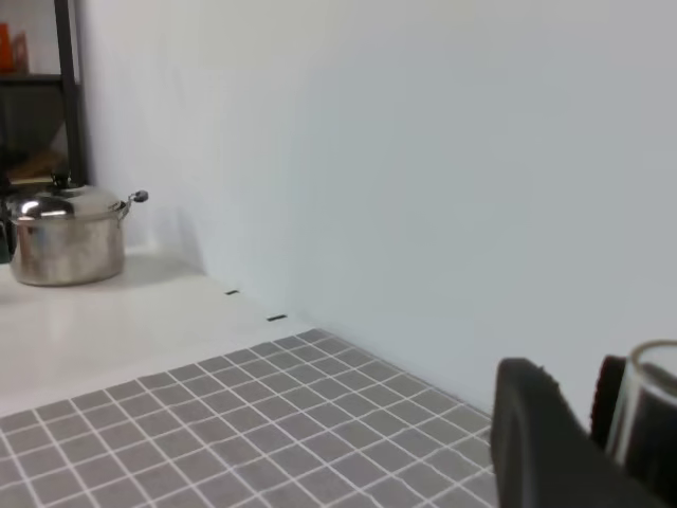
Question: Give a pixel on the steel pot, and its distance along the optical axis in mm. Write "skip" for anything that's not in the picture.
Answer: (63, 238), 1132 millimetres

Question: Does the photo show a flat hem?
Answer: No.

